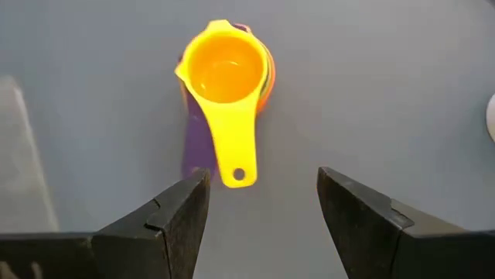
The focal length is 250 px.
how far ahead along the gripper direction is the yellow cup at (225,74)
14.5 cm or so.
What's the horizontal offset of the yellow cup at (225,74) from the tool tip in this view?
It's 3.2 cm left.
